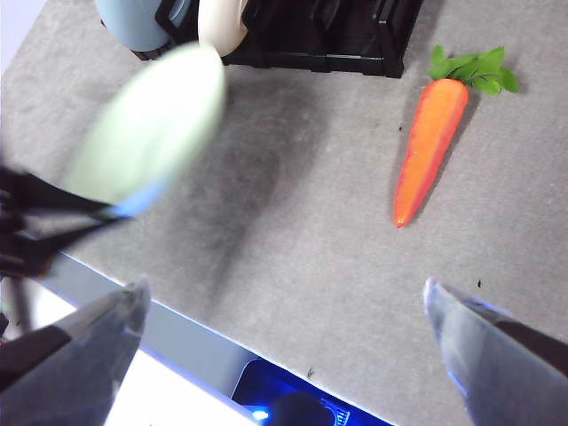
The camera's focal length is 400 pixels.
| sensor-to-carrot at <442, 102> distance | 35.2 centimeters |
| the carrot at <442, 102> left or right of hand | right |
